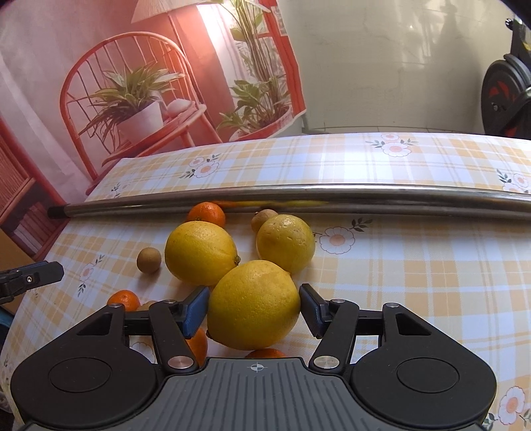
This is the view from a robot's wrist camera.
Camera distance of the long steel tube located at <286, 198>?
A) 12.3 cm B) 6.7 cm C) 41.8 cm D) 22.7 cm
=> D
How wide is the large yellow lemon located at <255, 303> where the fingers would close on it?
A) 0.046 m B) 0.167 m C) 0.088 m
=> A
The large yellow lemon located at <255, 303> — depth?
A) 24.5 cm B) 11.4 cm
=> B
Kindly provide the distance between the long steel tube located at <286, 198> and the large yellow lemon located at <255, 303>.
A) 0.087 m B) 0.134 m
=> B
